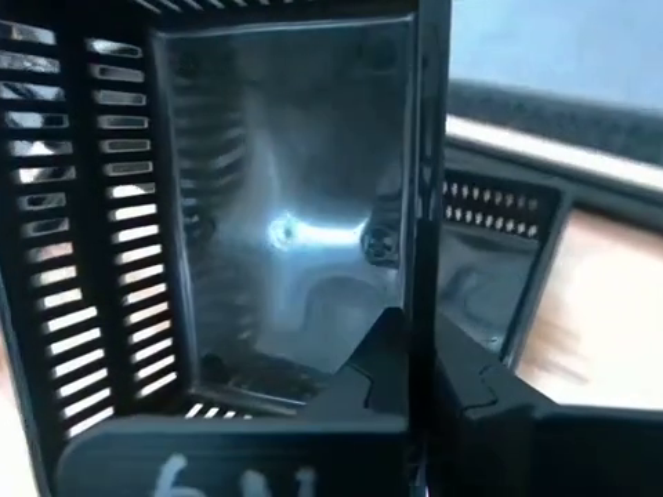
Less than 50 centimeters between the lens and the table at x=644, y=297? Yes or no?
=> Yes.
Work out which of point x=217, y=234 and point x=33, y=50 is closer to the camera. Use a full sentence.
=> Weighing point x=217, y=234 against point x=33, y=50 for camera distance, the nearer is point x=33, y=50.
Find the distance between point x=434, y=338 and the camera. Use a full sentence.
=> From where the picture was taken, point x=434, y=338 is about 8.2 centimeters away.
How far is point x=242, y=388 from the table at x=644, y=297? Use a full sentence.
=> The vector from point x=242, y=388 to the table at x=644, y=297 has a length of 22.3 centimeters.
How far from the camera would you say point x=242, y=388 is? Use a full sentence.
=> The distance between the lens and point x=242, y=388 is 17.5 centimeters.
